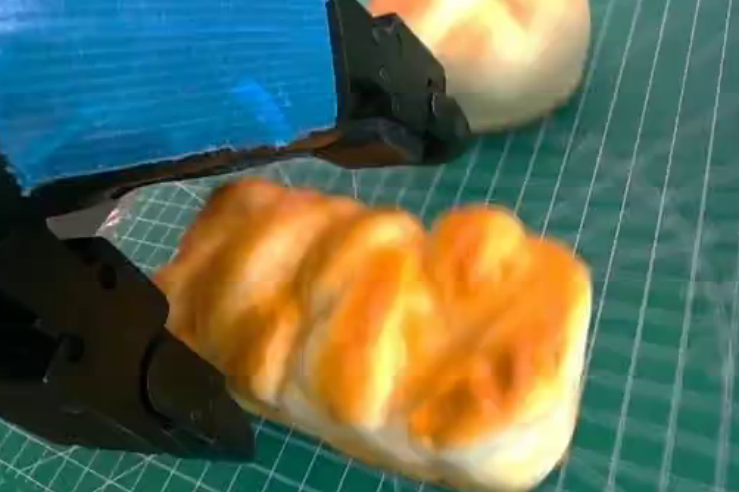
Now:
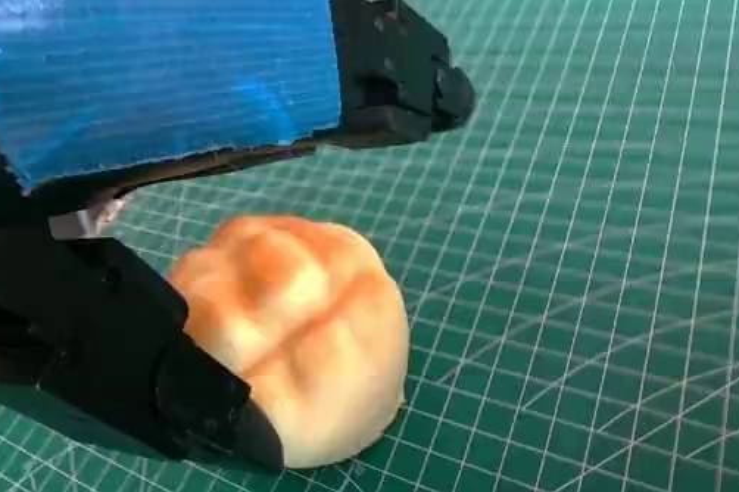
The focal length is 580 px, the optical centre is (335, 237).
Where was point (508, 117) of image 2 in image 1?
out of view
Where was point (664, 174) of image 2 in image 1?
out of view
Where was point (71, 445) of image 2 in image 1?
hidden
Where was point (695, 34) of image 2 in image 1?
out of view
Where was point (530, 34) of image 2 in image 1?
out of view
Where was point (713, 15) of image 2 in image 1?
out of view
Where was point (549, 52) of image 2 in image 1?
out of view
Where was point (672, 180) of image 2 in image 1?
out of view
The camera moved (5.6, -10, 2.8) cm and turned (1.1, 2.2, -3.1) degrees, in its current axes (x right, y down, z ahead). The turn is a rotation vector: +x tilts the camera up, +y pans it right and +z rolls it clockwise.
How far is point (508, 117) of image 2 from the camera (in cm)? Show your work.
In image 1: out of view, so can't triangulate
Estimated depth ≈ 23.5 cm
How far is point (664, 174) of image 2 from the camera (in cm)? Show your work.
In image 1: out of view, so can't triangulate
Estimated depth ≈ 19.6 cm
